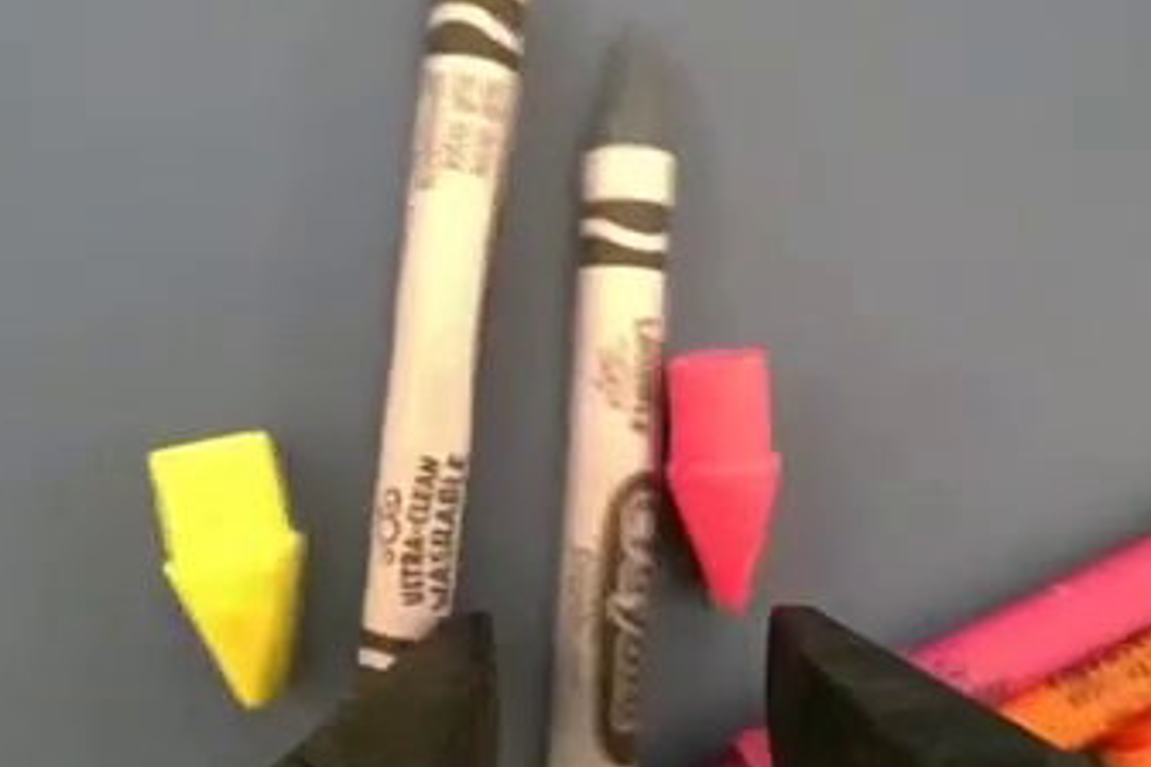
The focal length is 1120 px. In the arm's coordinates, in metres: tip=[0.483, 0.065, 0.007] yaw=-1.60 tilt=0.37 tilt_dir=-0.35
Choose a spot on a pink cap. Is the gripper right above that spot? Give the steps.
Pink cap: pixel (721, 467)
Where the gripper would land: (628, 680)
Error right in the picture ≈ 0.007 m
Error up in the picture ≈ 0.021 m
Picture right, in the arm's axes = (cos(yaw), sin(yaw)) = (cos(-1.60), sin(-1.60)) = (-0.029, -1.000)
Picture up, in the arm's axes = (-sin(yaw), cos(yaw)) = (1.000, -0.029)
Move = error right · picture right + error up · picture up = 0.007 · (-0.029, -1.000) + 0.021 · (1.000, -0.029) = (0.021, -0.008) m
Target = tip + move = (0.483, 0.065) + (0.021, -0.008) = (0.504, 0.057) m
Distance to move = √(0.021² + (-0.008)²) = 0.022 m
Lined up (within 0.02 m)? 0.022 ≥ 0.02, so no
